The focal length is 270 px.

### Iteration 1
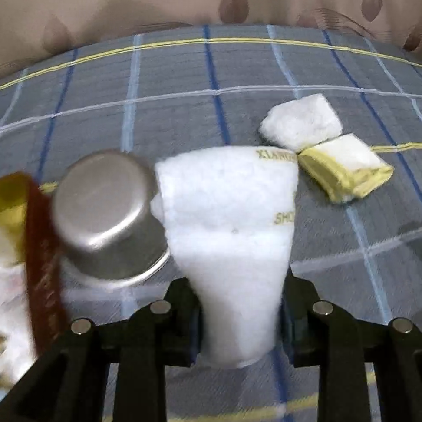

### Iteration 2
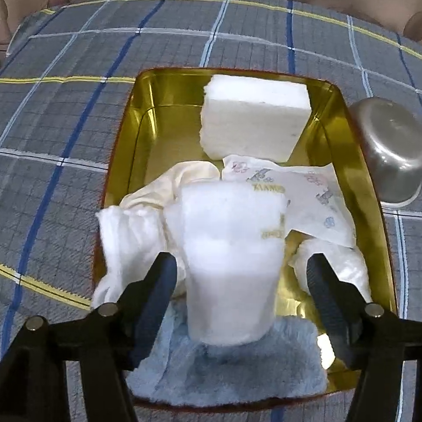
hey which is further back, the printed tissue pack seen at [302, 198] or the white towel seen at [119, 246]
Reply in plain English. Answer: Of the printed tissue pack seen at [302, 198] and the white towel seen at [119, 246], the one farther from the camera is the printed tissue pack.
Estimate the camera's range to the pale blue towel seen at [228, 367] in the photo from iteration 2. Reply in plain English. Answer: Measured from the camera, the pale blue towel seen at [228, 367] in the photo from iteration 2 is 11.5 centimetres away.
